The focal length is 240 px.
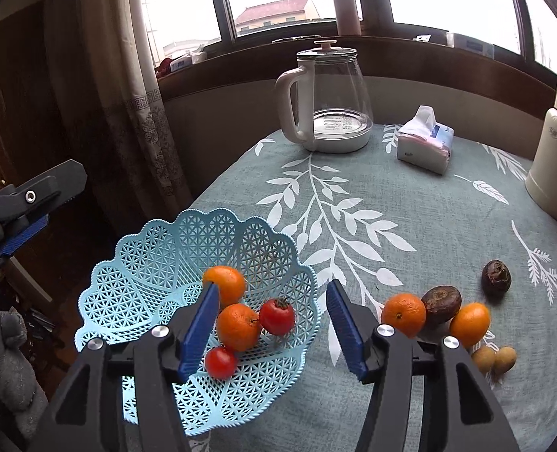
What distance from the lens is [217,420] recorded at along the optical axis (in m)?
0.108

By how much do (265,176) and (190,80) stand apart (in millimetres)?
652

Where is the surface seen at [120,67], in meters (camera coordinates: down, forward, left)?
(-0.644, 0.623, 0.636)

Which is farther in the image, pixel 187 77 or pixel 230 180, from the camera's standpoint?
pixel 187 77

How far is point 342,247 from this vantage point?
25.4 centimetres

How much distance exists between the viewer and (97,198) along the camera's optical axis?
1206 millimetres

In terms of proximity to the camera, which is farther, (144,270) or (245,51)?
(245,51)

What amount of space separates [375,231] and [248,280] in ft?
0.510

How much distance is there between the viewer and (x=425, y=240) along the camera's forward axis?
0.776 feet

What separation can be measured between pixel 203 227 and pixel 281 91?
0.241m

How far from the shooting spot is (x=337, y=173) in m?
0.352

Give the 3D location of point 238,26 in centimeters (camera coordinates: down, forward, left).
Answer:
(-75.7, 64.2, 14.8)

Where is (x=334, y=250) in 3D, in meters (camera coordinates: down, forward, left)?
(0.027, 0.252, -0.061)

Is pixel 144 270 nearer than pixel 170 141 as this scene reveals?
Yes

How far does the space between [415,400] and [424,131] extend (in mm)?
395

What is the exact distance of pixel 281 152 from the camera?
42.6cm

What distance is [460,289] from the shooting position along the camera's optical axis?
0.185 m

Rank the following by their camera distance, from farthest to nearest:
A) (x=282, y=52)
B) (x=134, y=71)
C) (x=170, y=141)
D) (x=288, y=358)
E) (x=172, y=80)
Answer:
1. (x=170, y=141)
2. (x=172, y=80)
3. (x=134, y=71)
4. (x=282, y=52)
5. (x=288, y=358)

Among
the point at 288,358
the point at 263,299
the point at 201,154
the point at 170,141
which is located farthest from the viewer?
the point at 201,154

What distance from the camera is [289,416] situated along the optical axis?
0.451 ft

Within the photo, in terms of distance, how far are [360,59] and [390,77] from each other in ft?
0.306

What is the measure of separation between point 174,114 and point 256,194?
78.2 centimetres

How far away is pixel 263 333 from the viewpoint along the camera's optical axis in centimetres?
19.1
